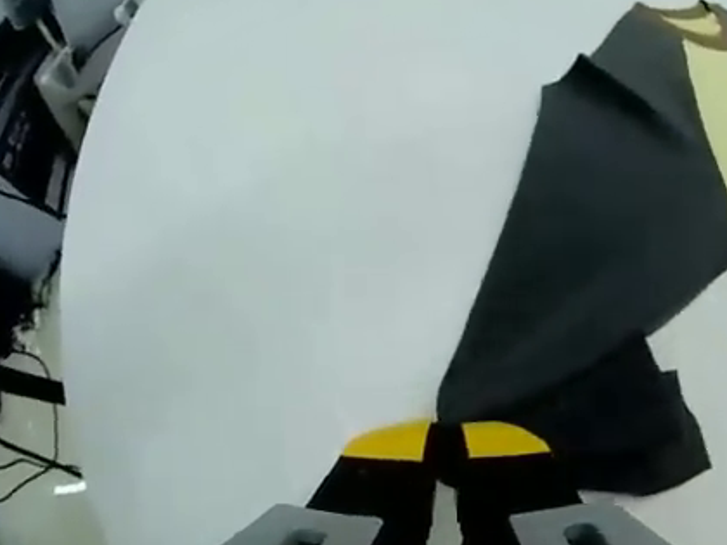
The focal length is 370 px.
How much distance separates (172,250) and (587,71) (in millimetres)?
262

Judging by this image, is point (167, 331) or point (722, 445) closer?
point (722, 445)

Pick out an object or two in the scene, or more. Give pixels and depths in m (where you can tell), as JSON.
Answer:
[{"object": "broad white worktop", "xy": [291, 168], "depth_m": 0.190}, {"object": "glossy pale floor", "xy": [12, 523]}]

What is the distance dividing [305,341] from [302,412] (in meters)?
0.030

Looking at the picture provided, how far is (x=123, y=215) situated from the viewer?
0.221 m

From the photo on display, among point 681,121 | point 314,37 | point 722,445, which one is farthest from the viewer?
point 314,37

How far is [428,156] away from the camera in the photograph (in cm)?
17.2

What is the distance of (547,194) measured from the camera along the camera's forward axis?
14.4 centimetres

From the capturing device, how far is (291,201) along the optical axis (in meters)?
0.183

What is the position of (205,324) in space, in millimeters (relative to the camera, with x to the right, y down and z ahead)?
(-80, 26, 172)

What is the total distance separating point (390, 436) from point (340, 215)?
10.6 centimetres

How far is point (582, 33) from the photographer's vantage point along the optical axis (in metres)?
0.180

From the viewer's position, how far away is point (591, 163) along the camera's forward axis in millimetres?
142

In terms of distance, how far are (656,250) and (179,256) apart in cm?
24.1

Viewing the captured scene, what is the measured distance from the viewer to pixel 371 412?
0.455ft

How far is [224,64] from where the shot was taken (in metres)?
0.254

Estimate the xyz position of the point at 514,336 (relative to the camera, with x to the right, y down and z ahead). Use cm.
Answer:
(5.6, 2.5, 12.8)

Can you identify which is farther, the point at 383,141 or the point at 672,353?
the point at 383,141
